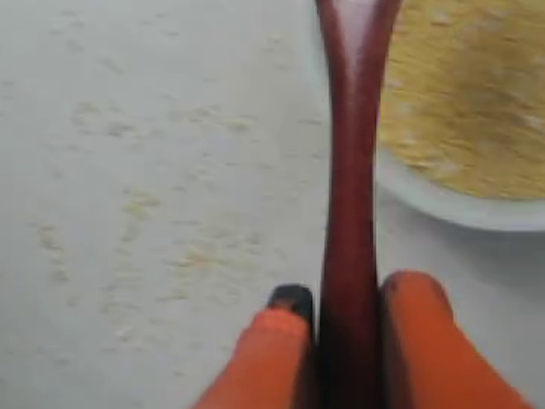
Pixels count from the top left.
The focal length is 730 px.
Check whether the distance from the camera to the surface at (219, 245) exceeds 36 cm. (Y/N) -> N
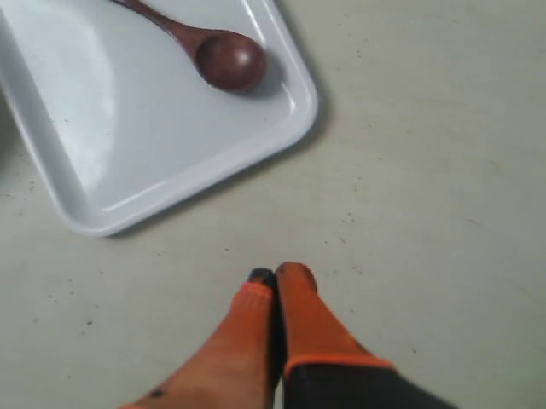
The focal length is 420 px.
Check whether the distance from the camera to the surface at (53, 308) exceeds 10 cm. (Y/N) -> Y
